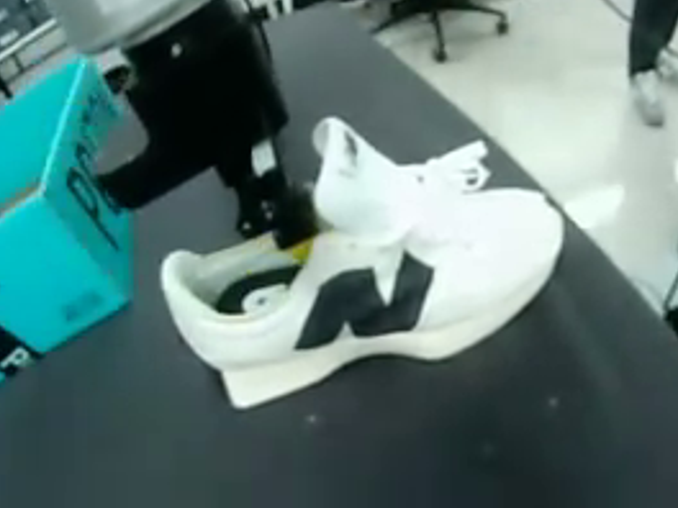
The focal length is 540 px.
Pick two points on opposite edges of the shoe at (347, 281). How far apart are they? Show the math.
Real span: about 25.2 cm
Endpoints: (226, 386), (482, 165)
Apparent span = sqrt((482 - 226)^2 + (386 - 165)^2) = 338 px
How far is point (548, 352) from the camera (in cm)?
38.3
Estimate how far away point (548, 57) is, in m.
2.068
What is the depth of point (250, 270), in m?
0.393
